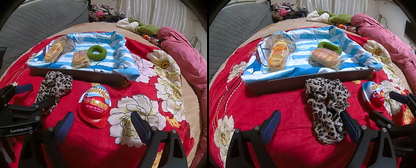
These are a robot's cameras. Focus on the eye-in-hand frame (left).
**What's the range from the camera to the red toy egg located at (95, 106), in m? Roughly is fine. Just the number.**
0.11

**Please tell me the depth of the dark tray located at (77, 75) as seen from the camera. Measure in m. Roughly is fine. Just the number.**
0.17

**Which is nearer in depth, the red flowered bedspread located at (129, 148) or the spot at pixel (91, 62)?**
red flowered bedspread located at (129, 148)

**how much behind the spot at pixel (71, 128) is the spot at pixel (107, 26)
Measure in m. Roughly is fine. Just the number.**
0.63

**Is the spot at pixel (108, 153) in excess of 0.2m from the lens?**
no

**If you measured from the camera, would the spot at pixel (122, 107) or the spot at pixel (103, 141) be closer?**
spot at pixel (103, 141)

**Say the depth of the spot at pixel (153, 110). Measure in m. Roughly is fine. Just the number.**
0.12

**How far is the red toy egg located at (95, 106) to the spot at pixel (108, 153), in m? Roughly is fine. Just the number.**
0.08

